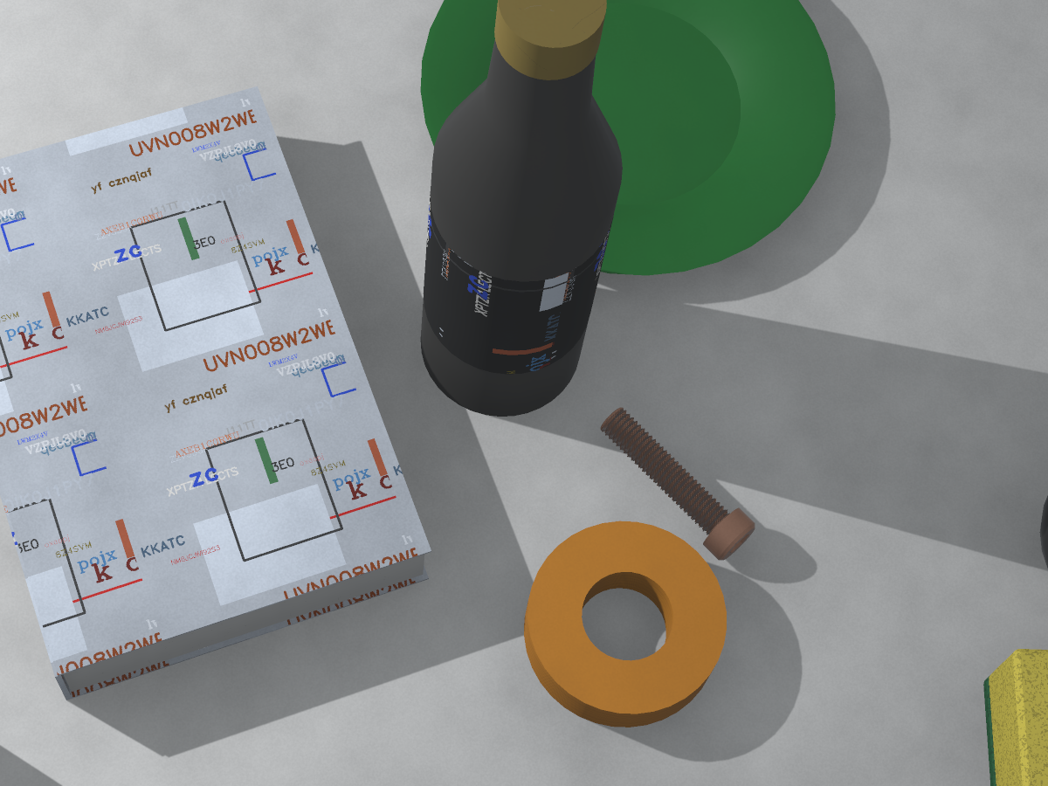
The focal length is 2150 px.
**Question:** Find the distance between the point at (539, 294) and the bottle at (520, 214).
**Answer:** 4.8cm or so.

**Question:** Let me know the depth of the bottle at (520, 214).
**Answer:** Somewhere near 65.6cm.

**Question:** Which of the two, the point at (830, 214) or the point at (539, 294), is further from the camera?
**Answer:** Looks like the point at (830, 214).

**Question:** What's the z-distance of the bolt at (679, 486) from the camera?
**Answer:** Around 77.3cm.

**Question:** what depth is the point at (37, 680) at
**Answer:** Looks like 74.3cm.

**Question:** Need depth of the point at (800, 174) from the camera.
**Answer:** I'd say 82.5cm.

